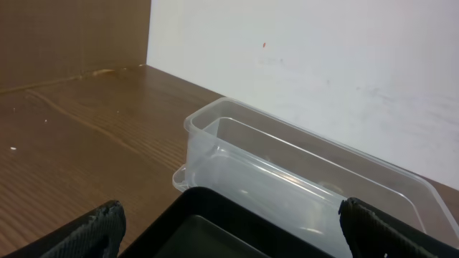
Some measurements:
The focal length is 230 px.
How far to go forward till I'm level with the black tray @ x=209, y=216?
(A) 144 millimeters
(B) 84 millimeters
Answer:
(A)
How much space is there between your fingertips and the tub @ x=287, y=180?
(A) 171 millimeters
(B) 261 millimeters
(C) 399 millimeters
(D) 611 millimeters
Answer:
(A)
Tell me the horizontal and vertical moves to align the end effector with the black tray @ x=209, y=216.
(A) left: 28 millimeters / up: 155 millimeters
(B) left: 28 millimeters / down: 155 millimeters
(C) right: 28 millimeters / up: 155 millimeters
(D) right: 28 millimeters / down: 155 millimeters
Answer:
(B)
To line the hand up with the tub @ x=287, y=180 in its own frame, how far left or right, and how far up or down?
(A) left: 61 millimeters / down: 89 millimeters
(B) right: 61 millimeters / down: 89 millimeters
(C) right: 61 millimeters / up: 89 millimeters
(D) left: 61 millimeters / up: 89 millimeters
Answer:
(B)
